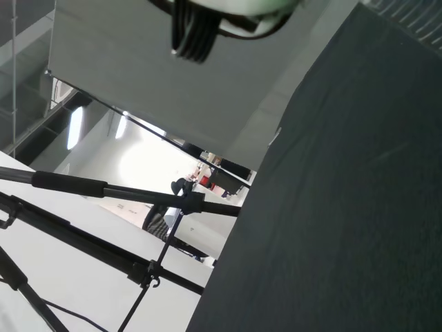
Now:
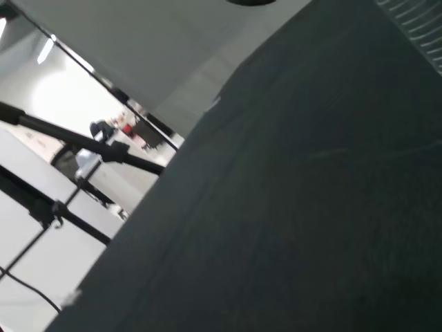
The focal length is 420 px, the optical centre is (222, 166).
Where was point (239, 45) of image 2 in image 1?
[291, 75]
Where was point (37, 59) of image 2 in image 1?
[115, 136]
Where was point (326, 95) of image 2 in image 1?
[379, 98]
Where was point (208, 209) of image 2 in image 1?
[286, 239]
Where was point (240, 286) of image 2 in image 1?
[328, 308]
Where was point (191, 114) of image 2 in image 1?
[259, 152]
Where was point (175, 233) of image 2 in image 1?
[259, 269]
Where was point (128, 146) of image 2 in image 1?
[203, 194]
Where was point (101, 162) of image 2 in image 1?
[182, 215]
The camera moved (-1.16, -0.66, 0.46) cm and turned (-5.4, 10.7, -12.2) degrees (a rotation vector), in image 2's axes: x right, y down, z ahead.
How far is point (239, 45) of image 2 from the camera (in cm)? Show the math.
Match in image 1: (291, 75)
Lens distortion: small
Without the rotation = (291, 75) rotated by (5.4, -10.7, 12.2) degrees = (235, 43)
Shift in x = 235 - 239 = -4 px, too small to triangulate
Estimated depth ≈ 113.9 cm
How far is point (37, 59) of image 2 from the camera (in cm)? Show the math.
Match in image 1: (115, 136)
Lens distortion: small
Without the rotation = (115, 136) rotated by (5.4, -10.7, 12.2) degrees = (39, 60)
Shift in x = 39 - 37 = 2 px, too small to triangulate
Estimated depth ≈ 618.9 cm
